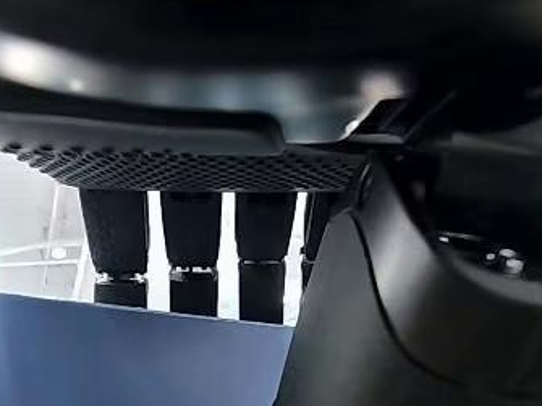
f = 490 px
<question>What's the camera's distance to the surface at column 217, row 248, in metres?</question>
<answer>~0.140 m</answer>
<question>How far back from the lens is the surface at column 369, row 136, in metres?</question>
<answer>~0.064 m</answer>
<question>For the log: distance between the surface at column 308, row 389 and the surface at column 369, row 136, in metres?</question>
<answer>~0.035 m</answer>
